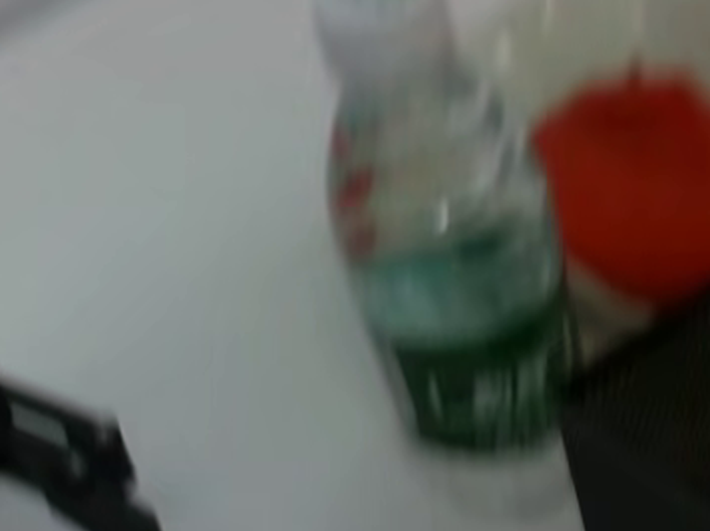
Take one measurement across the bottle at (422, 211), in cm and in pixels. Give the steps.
True size: about 5.7 cm
Edges: (337, 241), (542, 171)
Apparent size = sqrt((542 - 337)^2 + (241 - 171)^2) = 217 px
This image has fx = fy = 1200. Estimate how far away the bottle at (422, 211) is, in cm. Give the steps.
Distance = focal length * true size / apparent size = 1200 * 5.7 / 217 = 31.5 cm
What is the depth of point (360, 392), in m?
0.413
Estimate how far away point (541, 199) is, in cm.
32.2
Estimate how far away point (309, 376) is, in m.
0.427
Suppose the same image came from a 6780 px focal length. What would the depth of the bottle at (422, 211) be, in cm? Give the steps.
Distance = focal length * true size / apparent size = 6780 * 5.7 / 217 = 178.1 cm
